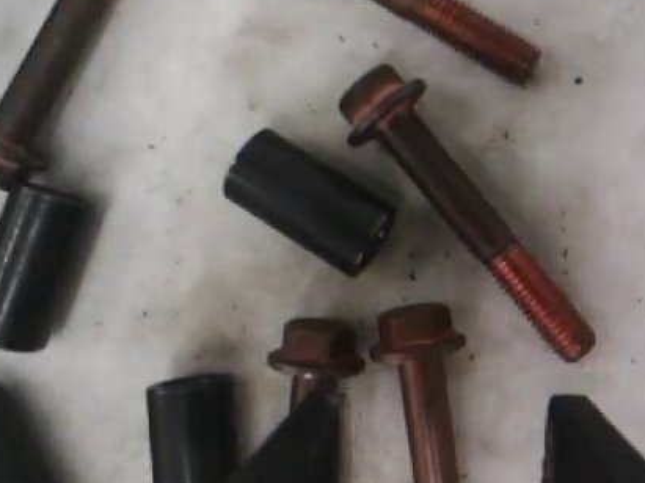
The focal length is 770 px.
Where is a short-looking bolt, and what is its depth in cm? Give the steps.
Pixel: (316, 352)
Edges: (277, 371), (353, 337)
Size in the image = √((353 − 277)² + (371 − 337)²) = 83 px
Actual size ≈ 1.7 cm
Depth = focal length × actual size / size in the image = 770 × 1.7 / 83 = 15.8 cm
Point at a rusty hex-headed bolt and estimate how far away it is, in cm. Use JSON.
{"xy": [418, 333], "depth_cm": 15.7}
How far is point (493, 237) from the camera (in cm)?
16.0
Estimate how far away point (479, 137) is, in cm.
17.1
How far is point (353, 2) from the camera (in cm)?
17.3
